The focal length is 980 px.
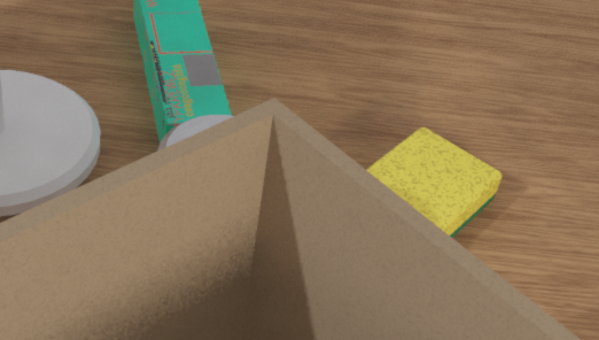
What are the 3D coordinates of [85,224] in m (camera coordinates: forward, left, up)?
(0.325, 0.071, -0.018)

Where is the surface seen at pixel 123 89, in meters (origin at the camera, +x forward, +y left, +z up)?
(0.717, 0.129, 0.059)

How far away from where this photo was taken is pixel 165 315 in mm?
394

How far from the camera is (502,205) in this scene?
676 millimetres

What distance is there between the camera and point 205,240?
0.38 meters

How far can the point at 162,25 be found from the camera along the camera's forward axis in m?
0.72

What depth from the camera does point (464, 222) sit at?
64.9 centimetres

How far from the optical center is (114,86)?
71.7 cm

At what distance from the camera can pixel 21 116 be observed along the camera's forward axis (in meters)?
0.65

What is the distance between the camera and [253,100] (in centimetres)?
72.6

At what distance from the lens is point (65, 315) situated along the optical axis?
1.136 ft

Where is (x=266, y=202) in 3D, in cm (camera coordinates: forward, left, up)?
(39.1, 1.3, -1.3)
